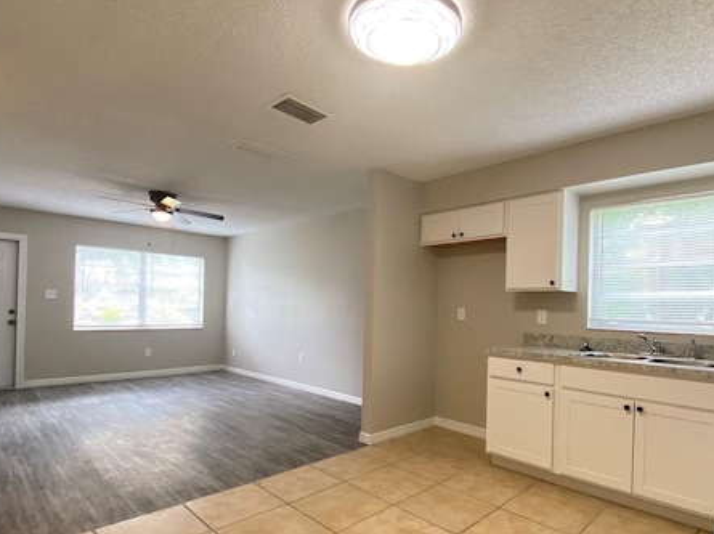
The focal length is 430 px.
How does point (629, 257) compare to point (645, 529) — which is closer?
point (645, 529)

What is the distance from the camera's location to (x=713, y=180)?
2.79 metres

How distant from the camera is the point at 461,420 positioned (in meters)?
4.03

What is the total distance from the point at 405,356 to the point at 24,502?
2.91 meters

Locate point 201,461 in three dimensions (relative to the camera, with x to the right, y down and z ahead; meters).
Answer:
(-1.20, 1.53, 3.34)

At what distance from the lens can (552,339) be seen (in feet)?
11.2

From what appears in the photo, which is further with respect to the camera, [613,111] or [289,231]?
[289,231]

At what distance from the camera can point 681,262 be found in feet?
9.54

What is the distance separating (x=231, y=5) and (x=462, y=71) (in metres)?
1.15

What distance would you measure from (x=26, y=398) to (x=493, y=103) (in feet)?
20.4

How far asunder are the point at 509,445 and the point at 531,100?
235 centimetres

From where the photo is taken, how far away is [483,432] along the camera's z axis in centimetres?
384

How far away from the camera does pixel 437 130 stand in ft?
10.2

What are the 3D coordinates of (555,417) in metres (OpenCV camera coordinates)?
(1.38, 1.04, 2.78)

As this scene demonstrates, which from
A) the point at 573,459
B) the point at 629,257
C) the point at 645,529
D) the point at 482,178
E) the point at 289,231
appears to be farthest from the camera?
the point at 289,231

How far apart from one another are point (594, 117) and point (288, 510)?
313 cm

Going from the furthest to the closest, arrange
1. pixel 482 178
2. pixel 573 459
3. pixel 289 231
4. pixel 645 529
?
pixel 289 231, pixel 482 178, pixel 573 459, pixel 645 529

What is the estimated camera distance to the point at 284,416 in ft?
15.5

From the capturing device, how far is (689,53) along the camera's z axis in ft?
6.83

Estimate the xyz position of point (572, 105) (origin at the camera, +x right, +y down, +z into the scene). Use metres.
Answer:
(1.33, -0.98, 2.64)

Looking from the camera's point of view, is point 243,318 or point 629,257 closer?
point 629,257

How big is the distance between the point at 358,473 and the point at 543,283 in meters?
2.02

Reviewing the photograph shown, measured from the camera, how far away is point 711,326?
8.85ft
